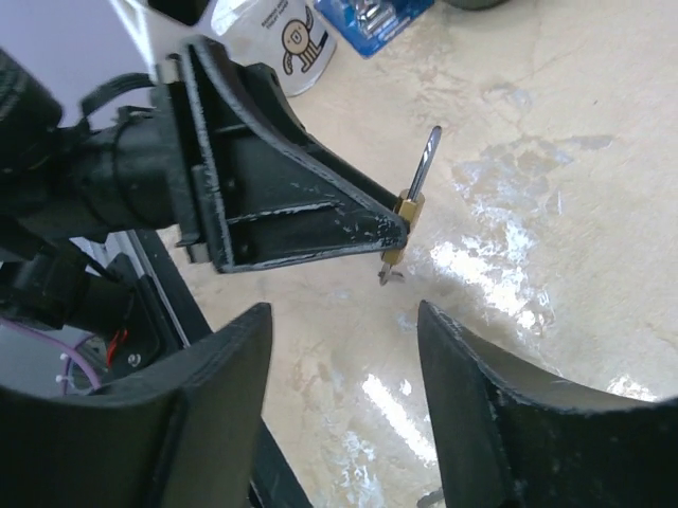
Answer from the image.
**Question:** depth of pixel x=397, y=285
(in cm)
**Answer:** Approximately 33.4 cm

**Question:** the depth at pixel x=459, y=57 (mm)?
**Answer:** Approximately 403 mm

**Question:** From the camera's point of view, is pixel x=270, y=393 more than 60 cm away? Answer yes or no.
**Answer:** No

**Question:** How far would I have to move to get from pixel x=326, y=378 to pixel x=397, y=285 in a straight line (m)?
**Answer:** Approximately 0.093 m

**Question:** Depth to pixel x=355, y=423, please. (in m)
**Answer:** Approximately 0.304 m

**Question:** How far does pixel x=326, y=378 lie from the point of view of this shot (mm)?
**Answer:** Approximately 333 mm

